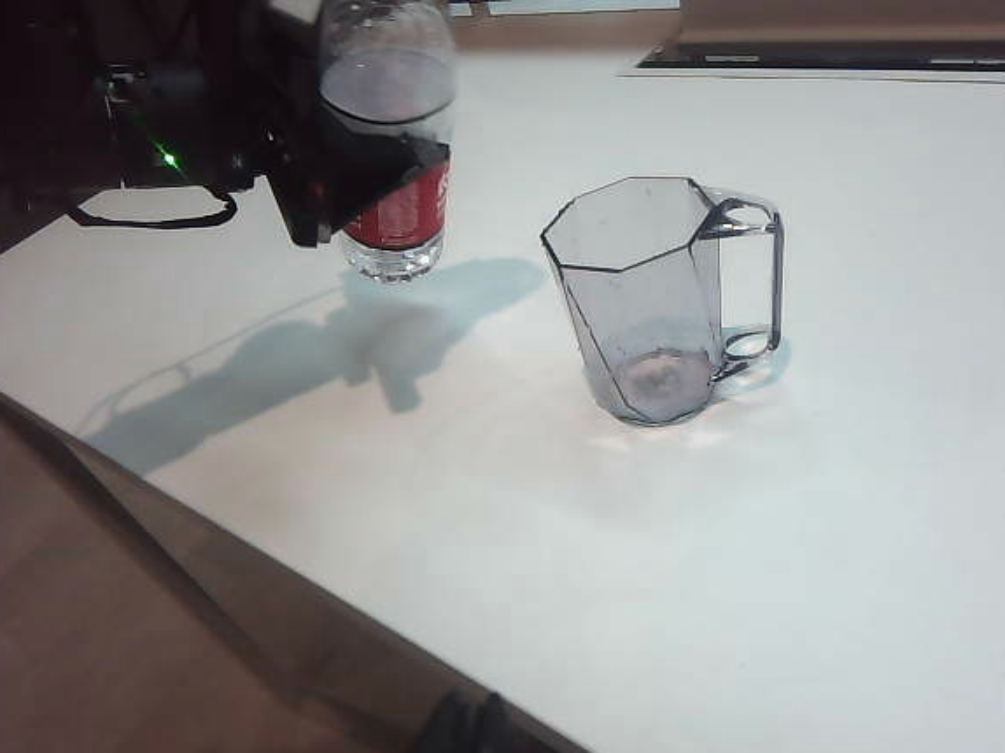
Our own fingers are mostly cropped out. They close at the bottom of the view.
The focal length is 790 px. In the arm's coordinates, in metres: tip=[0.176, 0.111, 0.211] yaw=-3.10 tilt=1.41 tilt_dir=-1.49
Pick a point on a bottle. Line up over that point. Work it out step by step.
Bottle: at (386, 53)
Where the gripper would land: below the image
Gap right in the image: about -0.081 m
Gap up in the image: about 0.344 m
Image right, in the arm's axes = (cos(yaw), sin(yaw)) = (cos(-3.10), sin(-3.10)) = (-0.999, -0.042)
Image up, in the arm's axes = (-sin(yaw), cos(yaw)) = (0.042, -0.999)
Move = gap right * image right + gap up * image up = -0.081 * (-0.999, -0.042) + 0.344 * (0.042, -0.999) = (0.095, -0.340) m
Goal = tip + move = (0.176, 0.111) + (0.095, -0.340) = (0.271, -0.229) m
Length of the move = sqrt(0.095^2 + (-0.340)^2) = 0.353 m
Lined up before moving (within 0.02 m)? 0.353 >= 0.02, so no
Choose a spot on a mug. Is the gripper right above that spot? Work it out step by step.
Mug: at (631, 246)
Where the gripper would land: below the image
Gap right in the image: about 0.017 m
Gap up in the image: about 0.311 m
Image right, in the arm's axes = (cos(yaw), sin(yaw)) = (cos(-3.10), sin(-3.10)) = (-0.999, -0.042)
Image up, in the arm's axes = (-sin(yaw), cos(yaw)) = (0.042, -0.999)
Move = gap right * image right + gap up * image up = 0.017 * (-0.999, -0.042) + 0.311 * (0.042, -0.999) = (-0.004, -0.311) m
Goal = tip + move = (0.176, 0.111) + (-0.004, -0.311) = (0.172, -0.200) m
Length of the move = sqrt((-0.004)^2 + (-0.311)^2) = 0.311 m
Lined up (within 0.02 m)? 0.311 >= 0.02, so no
